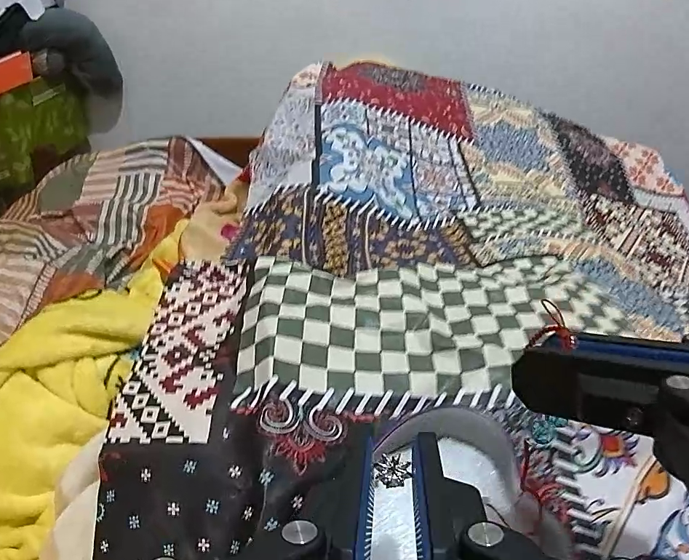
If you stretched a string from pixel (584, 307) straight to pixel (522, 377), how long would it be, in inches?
7.7 inches
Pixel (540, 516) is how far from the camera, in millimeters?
151 millimeters
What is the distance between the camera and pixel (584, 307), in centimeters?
27.4 centimeters
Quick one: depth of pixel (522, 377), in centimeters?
11.6 centimeters
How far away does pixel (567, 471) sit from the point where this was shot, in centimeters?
19.7 centimeters
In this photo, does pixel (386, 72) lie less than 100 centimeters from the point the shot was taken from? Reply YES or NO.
YES
